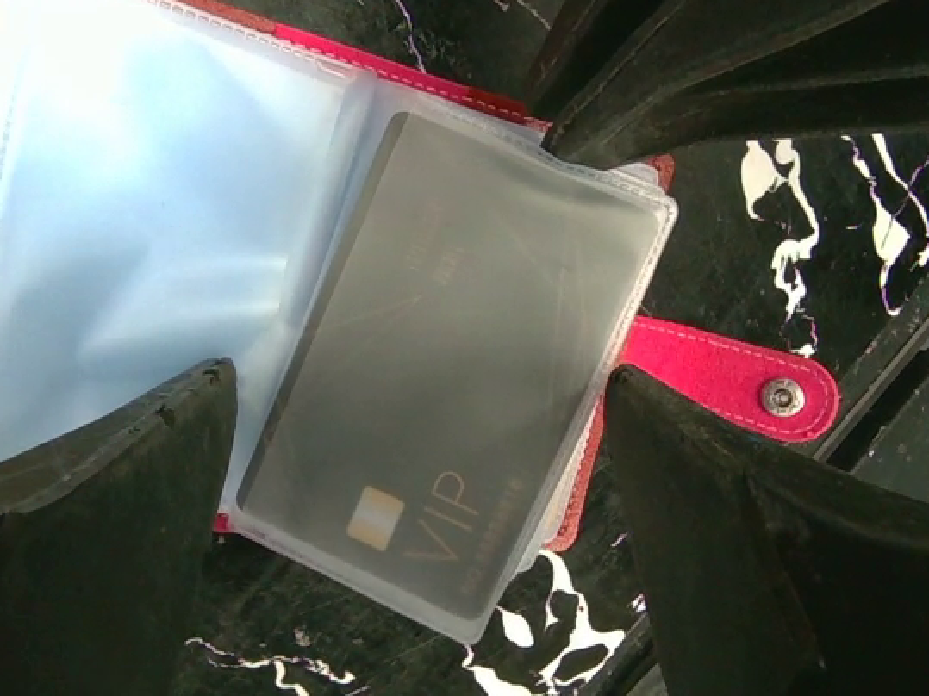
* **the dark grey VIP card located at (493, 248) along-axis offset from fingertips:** 15 mm
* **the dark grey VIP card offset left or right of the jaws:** Right by 15 mm
